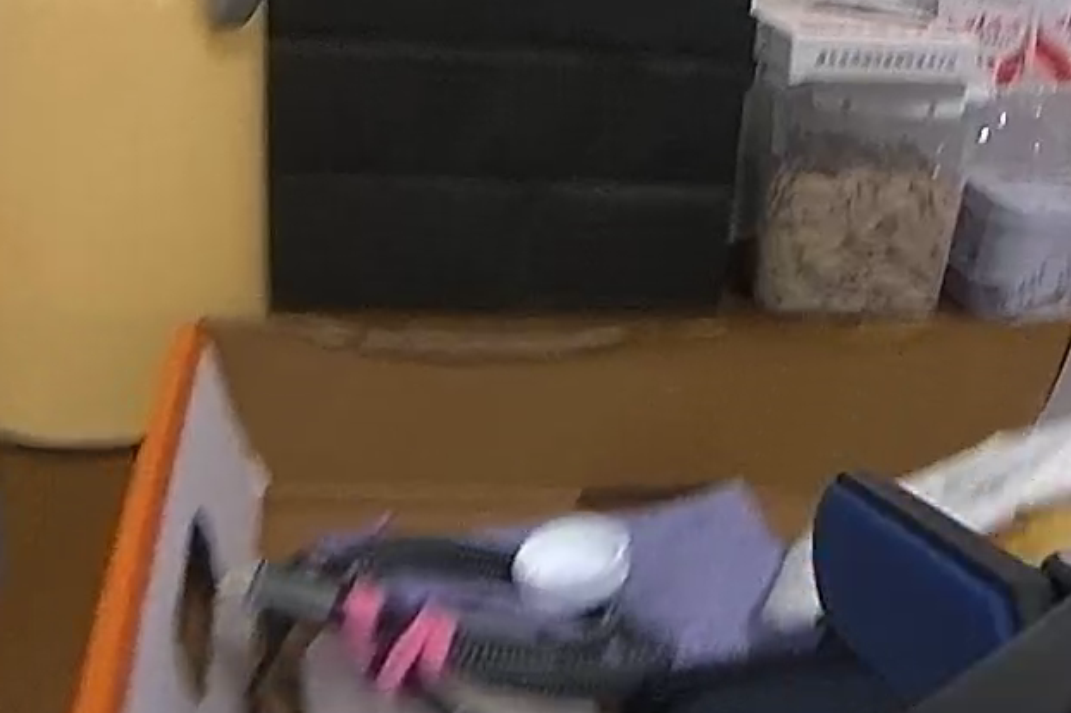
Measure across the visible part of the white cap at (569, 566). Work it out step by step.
Physical size: about 3.1 cm
Opposite edges: (512, 566), (631, 566)
Size in pixels = 631 - 512 = 119 px
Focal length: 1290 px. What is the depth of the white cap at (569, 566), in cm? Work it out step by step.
Depth = focal length * physical size / size in pixels = 1290 * 3.1 / 119 = 33.6 cm
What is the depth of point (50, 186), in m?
0.44
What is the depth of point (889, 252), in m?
0.60
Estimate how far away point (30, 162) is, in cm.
43.8
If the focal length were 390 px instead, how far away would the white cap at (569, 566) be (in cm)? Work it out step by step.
Depth = focal length * physical size / size in pixels = 390 * 3.1 / 119 = 10.2 cm
